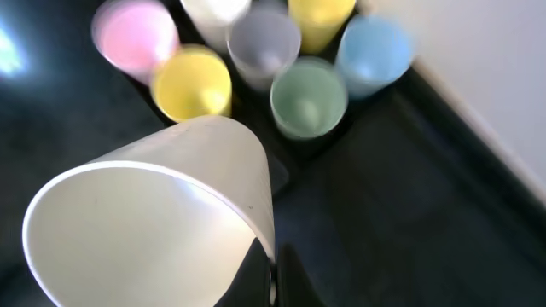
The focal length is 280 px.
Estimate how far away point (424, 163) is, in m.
0.348
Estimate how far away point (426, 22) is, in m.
0.286
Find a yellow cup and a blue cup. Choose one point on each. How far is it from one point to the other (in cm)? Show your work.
Yellow cup: at (192, 80), depth ≈ 28.3 cm
Blue cup: at (374, 60), depth ≈ 29.1 cm
Difference in the image plane ≈ 18.9 cm
Depth difference = 29.1 - 28.3 = 0.8 cm
Straight-line distance = √(difference in the image plane² + depth difference²) = √(18.9² + 0.8²) = 18.9 cm
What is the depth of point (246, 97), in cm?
35.3
